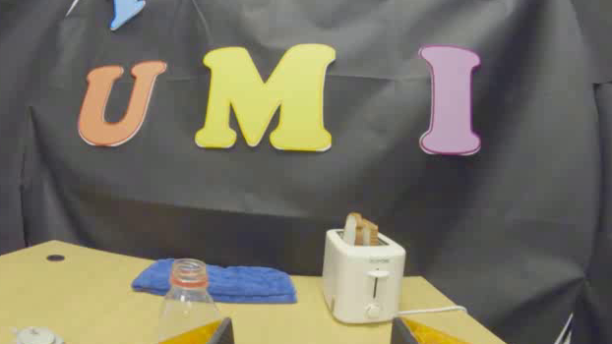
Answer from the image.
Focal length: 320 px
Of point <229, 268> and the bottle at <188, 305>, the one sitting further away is point <229, 268>.
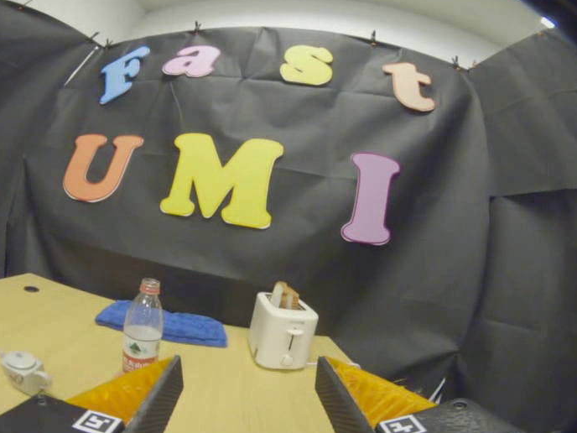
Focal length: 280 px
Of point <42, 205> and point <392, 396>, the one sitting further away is point <42, 205>.
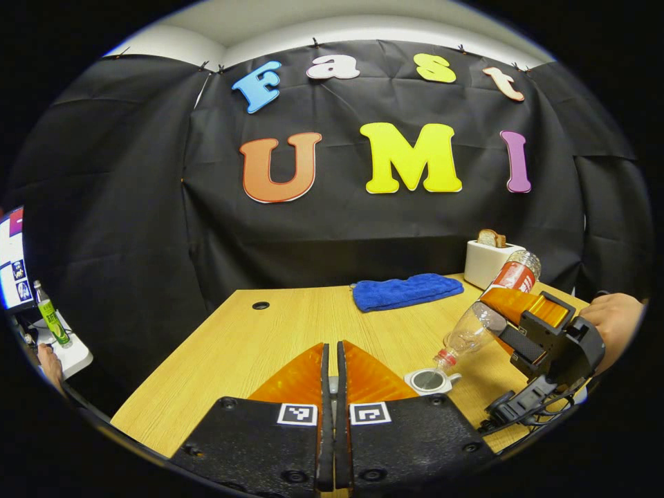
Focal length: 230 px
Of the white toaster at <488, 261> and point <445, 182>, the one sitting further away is point <445, 182>.
